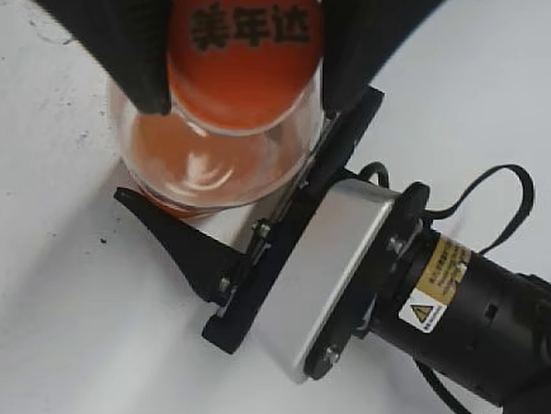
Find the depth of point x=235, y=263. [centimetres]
29.3

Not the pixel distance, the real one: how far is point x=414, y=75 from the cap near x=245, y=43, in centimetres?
30.0

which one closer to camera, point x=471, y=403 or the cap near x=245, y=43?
cap near x=245, y=43

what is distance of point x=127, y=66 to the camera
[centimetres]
9.5

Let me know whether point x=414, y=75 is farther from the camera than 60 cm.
No

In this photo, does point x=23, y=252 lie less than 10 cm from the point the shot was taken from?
No

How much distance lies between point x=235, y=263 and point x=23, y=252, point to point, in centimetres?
11.9

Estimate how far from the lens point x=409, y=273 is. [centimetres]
27.0

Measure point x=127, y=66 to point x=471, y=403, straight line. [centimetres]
35.2

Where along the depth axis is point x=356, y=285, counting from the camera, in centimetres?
21.9

